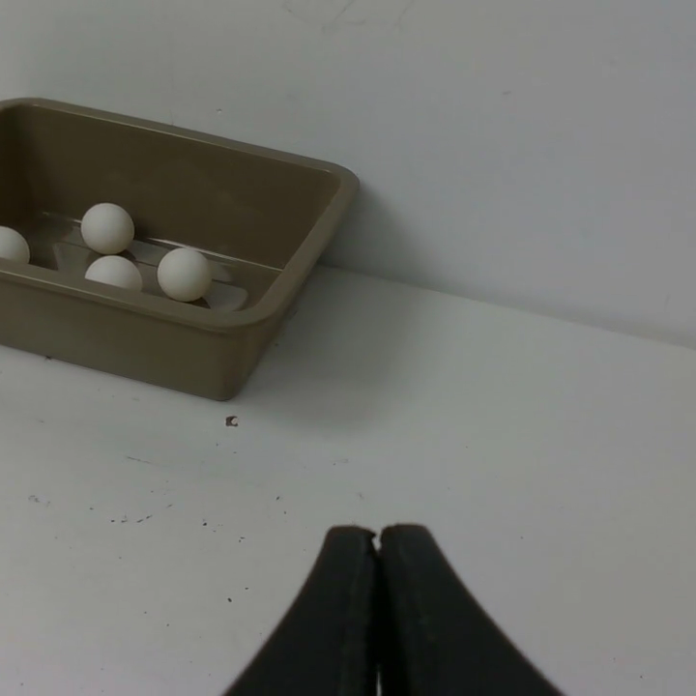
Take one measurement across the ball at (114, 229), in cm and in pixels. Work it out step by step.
Physical size ≈ 3.9 cm
Edge pixels: (81, 229), (133, 229)
Apparent size = 133 - 81 = 52 px
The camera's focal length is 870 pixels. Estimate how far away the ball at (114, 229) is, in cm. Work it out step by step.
Distance = focal length · physical size / apparent size = 870 · 3.9 / 52 = 65.2 cm
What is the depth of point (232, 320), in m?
0.504
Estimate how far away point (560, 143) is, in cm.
61.6
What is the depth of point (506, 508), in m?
0.529
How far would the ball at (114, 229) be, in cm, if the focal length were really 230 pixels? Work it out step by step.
Distance = focal length · physical size / apparent size = 230 · 3.9 / 52 = 17.2 cm
